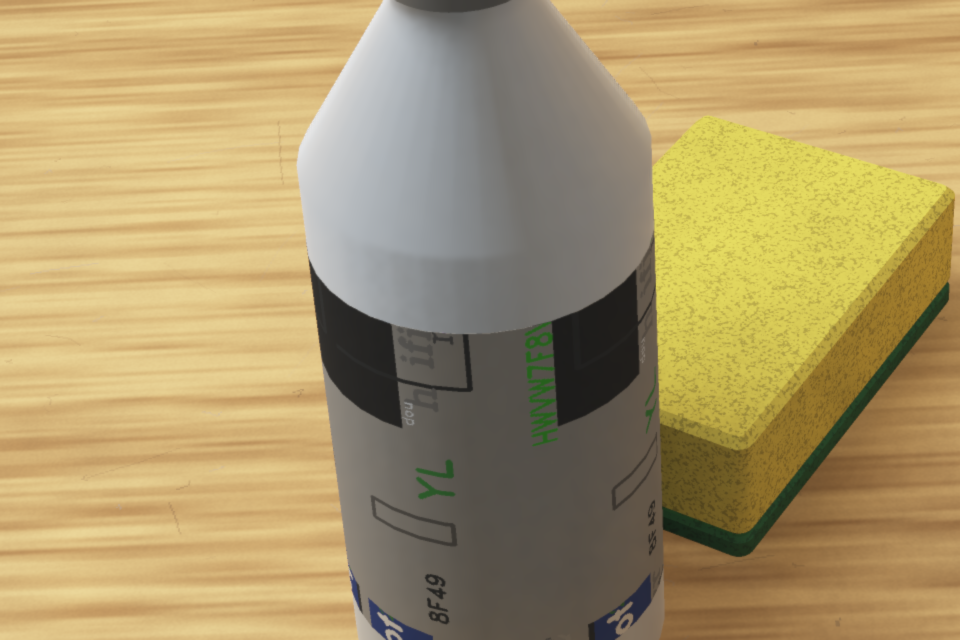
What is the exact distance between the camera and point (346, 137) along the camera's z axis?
474mm

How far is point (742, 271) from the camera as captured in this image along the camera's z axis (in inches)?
23.54

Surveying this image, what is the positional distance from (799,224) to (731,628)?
0.341 ft

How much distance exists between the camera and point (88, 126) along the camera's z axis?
0.722 metres

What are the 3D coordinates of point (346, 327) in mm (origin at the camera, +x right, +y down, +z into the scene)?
(-25, 1, 490)

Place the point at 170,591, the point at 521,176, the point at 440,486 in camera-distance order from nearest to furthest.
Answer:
the point at 521,176 < the point at 440,486 < the point at 170,591

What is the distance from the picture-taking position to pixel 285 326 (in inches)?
25.50

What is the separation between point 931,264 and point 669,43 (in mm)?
144

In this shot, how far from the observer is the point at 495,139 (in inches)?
18.23

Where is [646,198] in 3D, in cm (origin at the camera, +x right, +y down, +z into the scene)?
(3.1, -2.2, 48.6)

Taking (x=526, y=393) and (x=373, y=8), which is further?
(x=373, y=8)

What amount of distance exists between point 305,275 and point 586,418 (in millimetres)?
182

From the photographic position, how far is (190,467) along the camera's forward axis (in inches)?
23.97

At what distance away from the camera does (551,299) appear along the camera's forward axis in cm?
47.5

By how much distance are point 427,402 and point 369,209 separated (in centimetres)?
4.1

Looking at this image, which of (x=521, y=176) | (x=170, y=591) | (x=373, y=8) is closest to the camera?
(x=521, y=176)

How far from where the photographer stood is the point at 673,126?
2.312 ft

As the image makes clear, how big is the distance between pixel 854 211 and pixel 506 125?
0.171m

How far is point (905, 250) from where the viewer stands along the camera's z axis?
1.976ft

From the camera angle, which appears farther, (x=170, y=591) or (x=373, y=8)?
(x=373, y=8)

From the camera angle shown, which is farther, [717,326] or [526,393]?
[717,326]

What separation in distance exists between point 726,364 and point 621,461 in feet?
0.230

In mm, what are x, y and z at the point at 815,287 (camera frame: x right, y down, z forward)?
(75, -7, 592)
